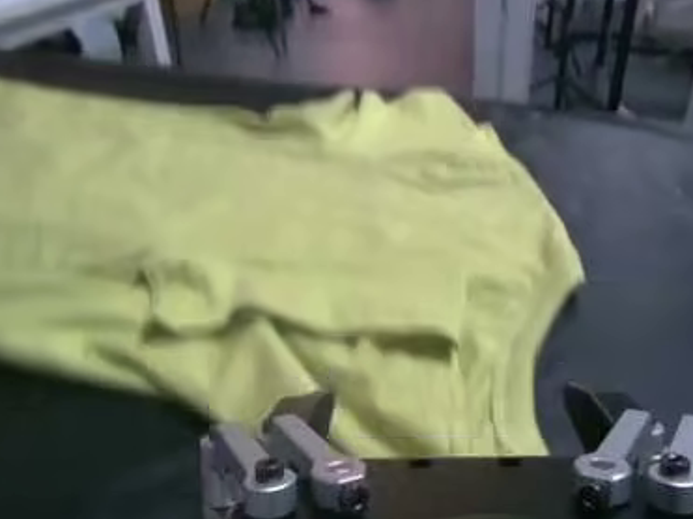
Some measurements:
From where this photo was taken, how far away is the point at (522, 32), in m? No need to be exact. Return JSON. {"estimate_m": 1.13}
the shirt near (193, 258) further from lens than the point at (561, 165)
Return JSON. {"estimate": false}
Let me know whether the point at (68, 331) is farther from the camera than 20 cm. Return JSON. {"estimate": true}
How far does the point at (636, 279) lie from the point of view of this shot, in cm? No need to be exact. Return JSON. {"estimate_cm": 35}
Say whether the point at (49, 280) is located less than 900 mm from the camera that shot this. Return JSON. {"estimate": true}
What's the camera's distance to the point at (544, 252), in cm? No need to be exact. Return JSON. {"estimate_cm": 37}
